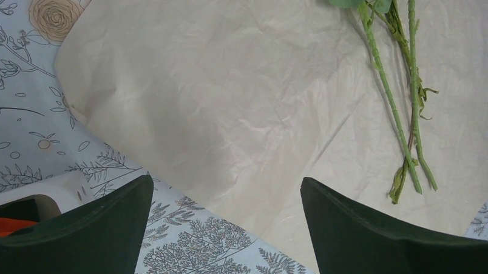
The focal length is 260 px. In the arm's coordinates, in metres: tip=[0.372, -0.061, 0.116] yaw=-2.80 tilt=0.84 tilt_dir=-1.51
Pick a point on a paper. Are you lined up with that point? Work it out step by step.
Paper: pixel (226, 88)
Spot straight below the gripper: (202, 163)
Error right in the picture ≈ 0.023 m
Error up in the picture ≈ 0.066 m
Picture right, in the arm's axes = (cos(yaw), sin(yaw)) = (cos(-2.80), sin(-2.80)) = (-0.942, -0.335)
Picture up, in the arm's axes = (-sin(yaw), cos(yaw)) = (0.335, -0.942)
Move = error right · picture right + error up · picture up = 0.023 · (-0.942, -0.335) + 0.066 · (0.335, -0.942) = (0.000, -0.070) m
Goal = tip + move = (0.372, -0.061) + (0.000, -0.070) = (0.372, -0.131) m
Length of the move = √(0.000² + (-0.070)²) = 0.070 m
Lined up (within 0.02 m)? 0.070 ≥ 0.02, so no
